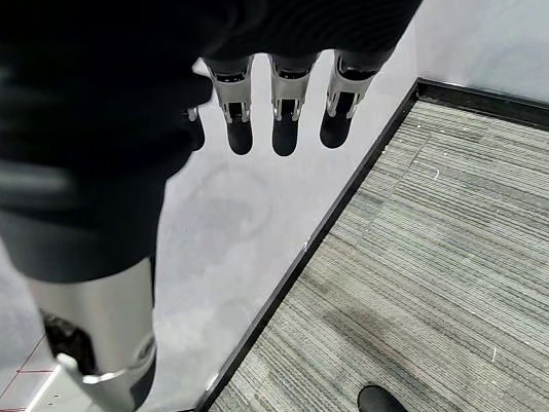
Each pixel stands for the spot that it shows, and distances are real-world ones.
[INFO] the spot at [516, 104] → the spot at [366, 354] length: 56.5 cm
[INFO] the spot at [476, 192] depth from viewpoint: 67.3 cm
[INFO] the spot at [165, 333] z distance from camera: 47.5 cm
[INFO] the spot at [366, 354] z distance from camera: 61.3 cm
